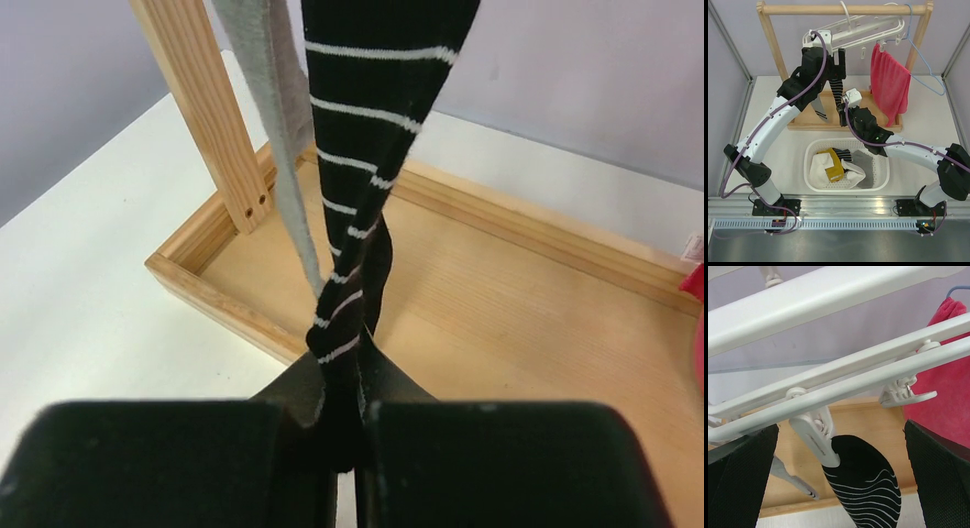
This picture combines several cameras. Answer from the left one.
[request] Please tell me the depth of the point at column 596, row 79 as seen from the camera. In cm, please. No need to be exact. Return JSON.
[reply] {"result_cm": 46}
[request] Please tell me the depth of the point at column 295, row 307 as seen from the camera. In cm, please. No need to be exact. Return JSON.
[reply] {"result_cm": 41}
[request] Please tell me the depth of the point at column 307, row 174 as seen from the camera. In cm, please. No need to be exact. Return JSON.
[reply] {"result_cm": 51}
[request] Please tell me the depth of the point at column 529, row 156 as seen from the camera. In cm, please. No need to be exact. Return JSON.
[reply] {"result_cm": 51}
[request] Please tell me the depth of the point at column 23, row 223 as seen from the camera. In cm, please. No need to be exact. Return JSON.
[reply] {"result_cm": 51}
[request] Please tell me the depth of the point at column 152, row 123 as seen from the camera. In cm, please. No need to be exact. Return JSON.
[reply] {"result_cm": 60}
